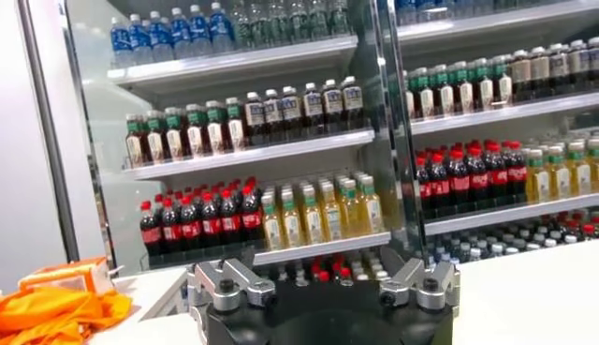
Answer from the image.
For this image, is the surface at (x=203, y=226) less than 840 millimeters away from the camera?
No
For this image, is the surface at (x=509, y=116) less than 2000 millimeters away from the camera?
Yes
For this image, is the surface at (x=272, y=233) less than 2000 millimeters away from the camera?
Yes
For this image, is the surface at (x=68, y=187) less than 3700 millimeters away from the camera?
Yes
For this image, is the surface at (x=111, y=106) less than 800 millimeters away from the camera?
No
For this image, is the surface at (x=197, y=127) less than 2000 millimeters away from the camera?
Yes
